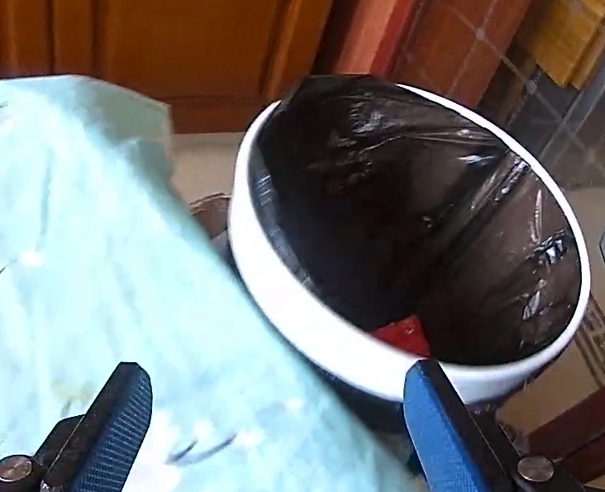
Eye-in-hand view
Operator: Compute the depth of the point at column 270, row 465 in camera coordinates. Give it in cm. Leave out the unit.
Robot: 18.1
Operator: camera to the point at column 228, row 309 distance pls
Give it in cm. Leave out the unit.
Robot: 21.9
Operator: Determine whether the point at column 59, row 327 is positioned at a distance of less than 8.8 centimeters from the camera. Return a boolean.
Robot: False
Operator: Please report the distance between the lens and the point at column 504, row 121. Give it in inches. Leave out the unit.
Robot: 23.7
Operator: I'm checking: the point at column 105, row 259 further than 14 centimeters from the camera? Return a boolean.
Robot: True
